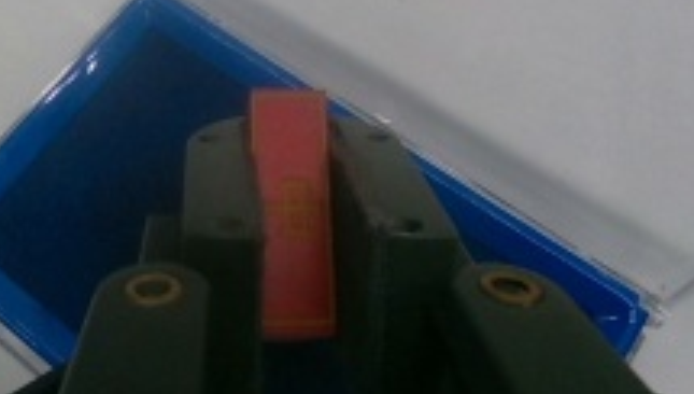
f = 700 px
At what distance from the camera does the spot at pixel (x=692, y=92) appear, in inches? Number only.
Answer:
7.5
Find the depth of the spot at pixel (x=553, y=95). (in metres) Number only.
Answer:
0.186
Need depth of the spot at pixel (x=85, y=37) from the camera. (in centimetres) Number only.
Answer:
17.6
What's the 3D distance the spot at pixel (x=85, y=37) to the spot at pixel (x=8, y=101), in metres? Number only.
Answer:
0.027
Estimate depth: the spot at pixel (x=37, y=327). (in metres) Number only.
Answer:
0.139
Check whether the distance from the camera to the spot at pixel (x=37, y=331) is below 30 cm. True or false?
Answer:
True.
